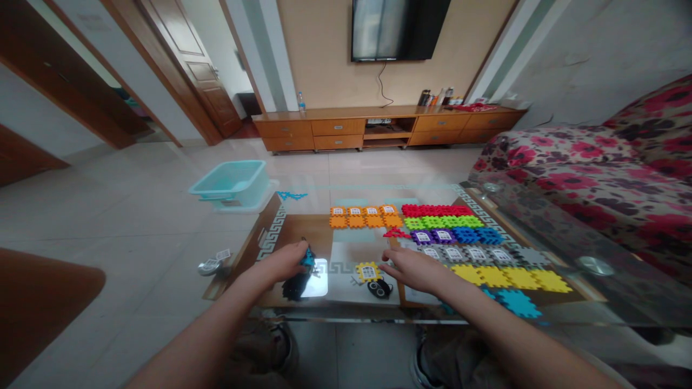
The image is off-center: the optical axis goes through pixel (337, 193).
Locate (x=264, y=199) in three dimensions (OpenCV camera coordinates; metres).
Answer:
(-0.278, 0.031, 0.641)

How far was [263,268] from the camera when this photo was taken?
291mm

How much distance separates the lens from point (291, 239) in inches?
33.91

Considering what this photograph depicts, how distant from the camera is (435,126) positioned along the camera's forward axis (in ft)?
5.20

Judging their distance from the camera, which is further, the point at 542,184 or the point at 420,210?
the point at 542,184

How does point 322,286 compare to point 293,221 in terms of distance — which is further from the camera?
point 293,221

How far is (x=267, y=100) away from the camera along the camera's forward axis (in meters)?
1.70

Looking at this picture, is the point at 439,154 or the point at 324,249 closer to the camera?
the point at 324,249

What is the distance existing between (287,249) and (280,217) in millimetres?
229

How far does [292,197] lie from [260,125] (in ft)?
4.49

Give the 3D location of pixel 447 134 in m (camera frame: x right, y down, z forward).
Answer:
(1.129, -0.799, 1.704)

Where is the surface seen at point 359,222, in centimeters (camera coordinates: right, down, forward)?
(6.9, 11.9, 51.7)

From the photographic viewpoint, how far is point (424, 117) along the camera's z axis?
5.137 feet

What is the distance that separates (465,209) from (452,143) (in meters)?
1.76

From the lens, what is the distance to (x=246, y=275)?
279mm

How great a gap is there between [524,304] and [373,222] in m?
0.36

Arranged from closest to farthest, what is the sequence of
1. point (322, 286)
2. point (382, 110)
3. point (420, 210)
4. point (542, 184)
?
point (322, 286) → point (420, 210) → point (542, 184) → point (382, 110)

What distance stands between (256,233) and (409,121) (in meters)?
1.88

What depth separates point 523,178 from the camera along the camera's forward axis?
2.803 ft

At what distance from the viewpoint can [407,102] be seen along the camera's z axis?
183.5 centimetres

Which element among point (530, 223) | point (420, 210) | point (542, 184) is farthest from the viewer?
point (530, 223)

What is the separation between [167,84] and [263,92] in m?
0.84

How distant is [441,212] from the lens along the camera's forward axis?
53.2cm
